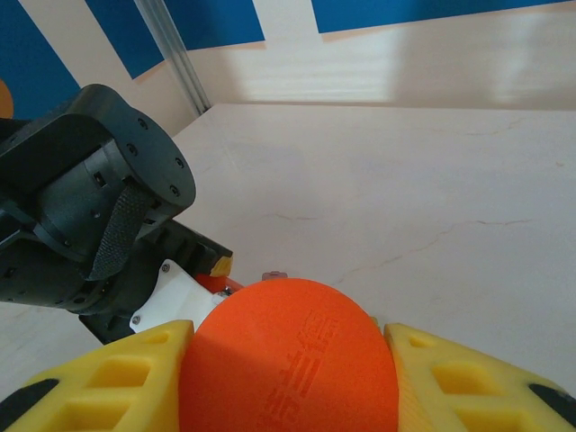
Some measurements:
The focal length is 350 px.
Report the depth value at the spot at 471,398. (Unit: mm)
Somewhere near 57mm.
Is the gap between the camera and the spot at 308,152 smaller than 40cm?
no
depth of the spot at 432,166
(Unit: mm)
Depth: 458mm.
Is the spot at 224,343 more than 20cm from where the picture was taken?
no
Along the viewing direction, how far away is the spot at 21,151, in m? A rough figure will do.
Looks like 0.14m.
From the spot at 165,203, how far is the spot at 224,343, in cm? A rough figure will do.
Roughly 9cm.
